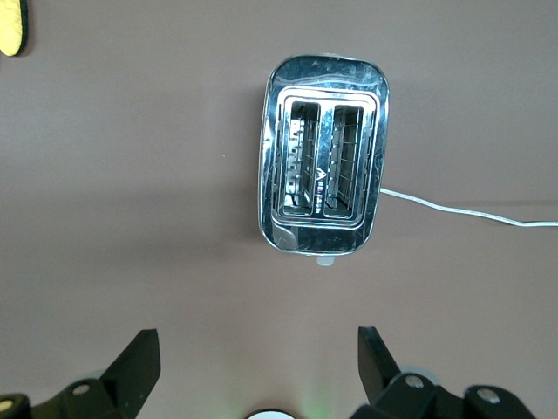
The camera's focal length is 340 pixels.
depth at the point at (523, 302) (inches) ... 26.2
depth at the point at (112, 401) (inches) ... 4.4
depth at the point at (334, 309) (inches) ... 26.0
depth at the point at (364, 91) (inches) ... 15.8
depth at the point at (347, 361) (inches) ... 26.9
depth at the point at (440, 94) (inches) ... 22.8
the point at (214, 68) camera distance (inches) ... 22.2
